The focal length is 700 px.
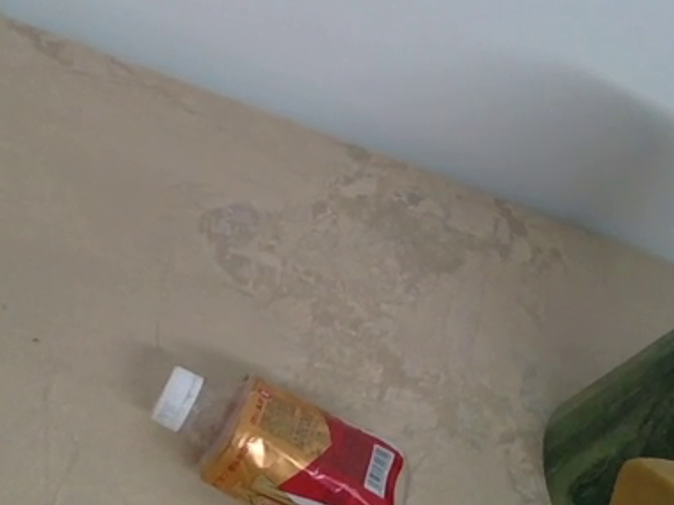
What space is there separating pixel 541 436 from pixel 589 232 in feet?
1.01

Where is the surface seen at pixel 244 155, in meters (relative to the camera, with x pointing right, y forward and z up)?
(-0.073, 0.535, 0.075)

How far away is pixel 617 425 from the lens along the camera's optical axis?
46.7cm

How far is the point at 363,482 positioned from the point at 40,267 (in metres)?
0.21

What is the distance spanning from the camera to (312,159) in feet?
1.90

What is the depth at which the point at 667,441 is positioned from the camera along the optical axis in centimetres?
43.1

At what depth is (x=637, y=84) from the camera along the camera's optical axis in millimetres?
636

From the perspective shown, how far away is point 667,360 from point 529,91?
273 millimetres

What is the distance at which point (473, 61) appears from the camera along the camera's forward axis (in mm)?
597

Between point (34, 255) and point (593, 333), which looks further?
point (593, 333)

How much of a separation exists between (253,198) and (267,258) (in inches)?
2.16

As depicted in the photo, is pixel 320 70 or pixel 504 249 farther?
pixel 504 249

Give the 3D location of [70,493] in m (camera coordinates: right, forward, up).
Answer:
(-0.127, 0.317, -0.115)

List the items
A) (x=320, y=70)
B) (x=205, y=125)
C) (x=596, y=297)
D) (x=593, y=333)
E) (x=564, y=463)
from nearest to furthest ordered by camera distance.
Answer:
(x=564, y=463)
(x=205, y=125)
(x=320, y=70)
(x=593, y=333)
(x=596, y=297)

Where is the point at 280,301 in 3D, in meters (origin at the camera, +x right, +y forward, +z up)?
(-0.039, 0.465, -0.033)

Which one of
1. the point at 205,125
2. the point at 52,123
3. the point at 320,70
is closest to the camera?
the point at 52,123

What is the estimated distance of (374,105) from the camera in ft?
2.04

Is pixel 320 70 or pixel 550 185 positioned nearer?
pixel 320 70

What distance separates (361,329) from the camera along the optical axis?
49.3cm

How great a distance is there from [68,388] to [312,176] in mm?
282

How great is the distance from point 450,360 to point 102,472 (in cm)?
27.8

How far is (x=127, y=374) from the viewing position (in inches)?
14.56

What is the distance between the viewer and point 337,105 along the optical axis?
24.35 inches
